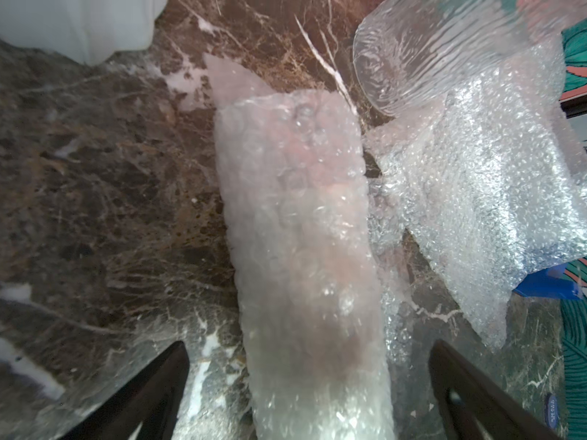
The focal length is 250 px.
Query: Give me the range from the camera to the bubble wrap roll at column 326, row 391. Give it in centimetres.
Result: approximately 10.6 centimeters
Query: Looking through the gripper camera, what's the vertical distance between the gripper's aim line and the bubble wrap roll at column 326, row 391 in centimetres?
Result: 2.4 centimeters down
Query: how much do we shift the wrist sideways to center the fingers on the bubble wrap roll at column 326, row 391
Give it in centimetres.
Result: 0.8 centimeters to the right
